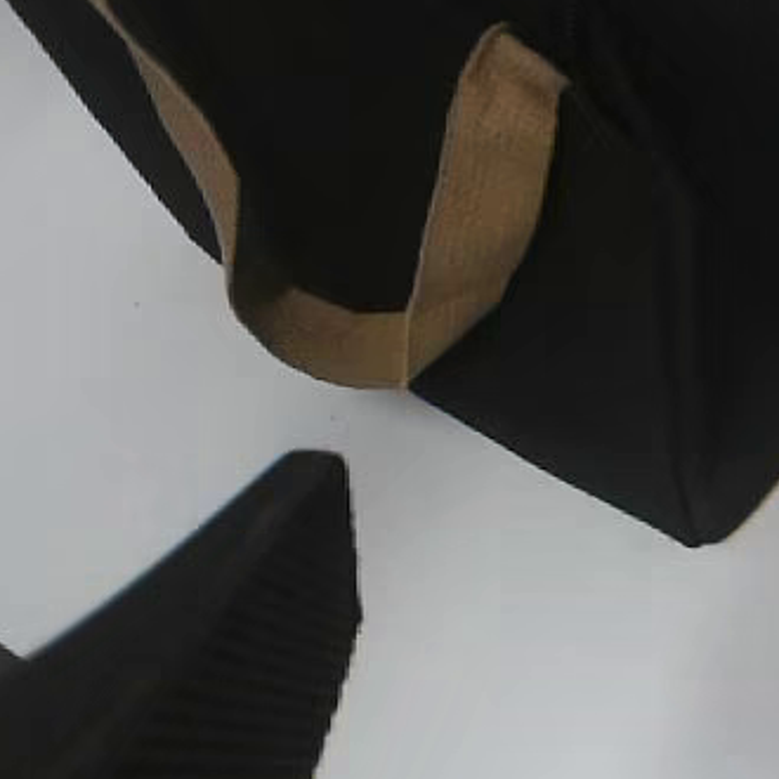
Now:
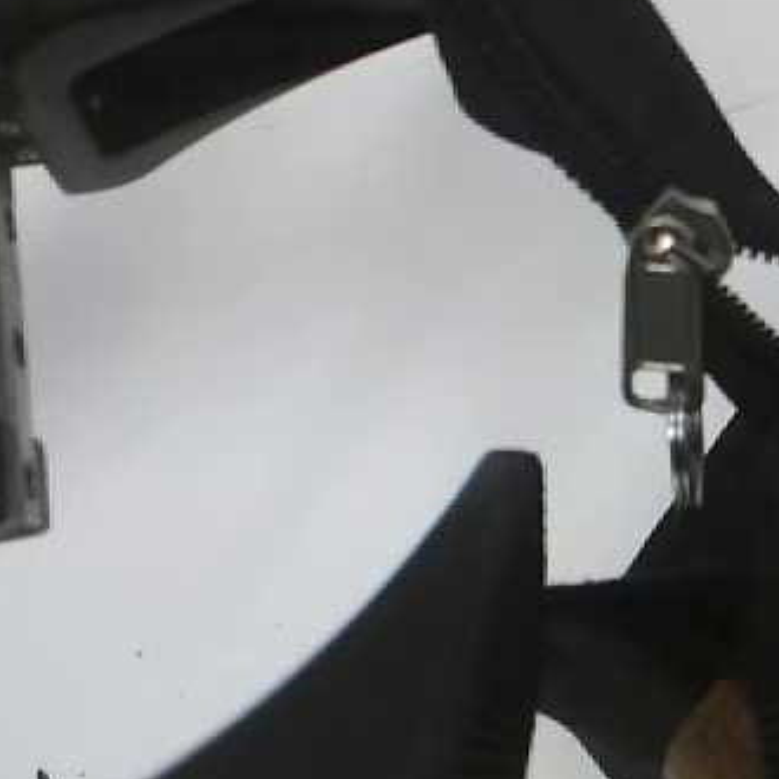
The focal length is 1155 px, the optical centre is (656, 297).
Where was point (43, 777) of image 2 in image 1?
out of view
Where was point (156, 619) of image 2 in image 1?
out of view
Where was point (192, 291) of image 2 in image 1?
out of view
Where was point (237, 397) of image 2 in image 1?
out of view
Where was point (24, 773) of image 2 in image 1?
out of view
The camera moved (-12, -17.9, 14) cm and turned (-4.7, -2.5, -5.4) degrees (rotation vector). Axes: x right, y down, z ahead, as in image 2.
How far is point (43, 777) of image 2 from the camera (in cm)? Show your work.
In image 1: out of view, so can't triangulate
Depth by eye ≈ 33.0 cm
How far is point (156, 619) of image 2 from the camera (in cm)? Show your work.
In image 1: out of view, so can't triangulate
Depth by eye ≈ 33.7 cm
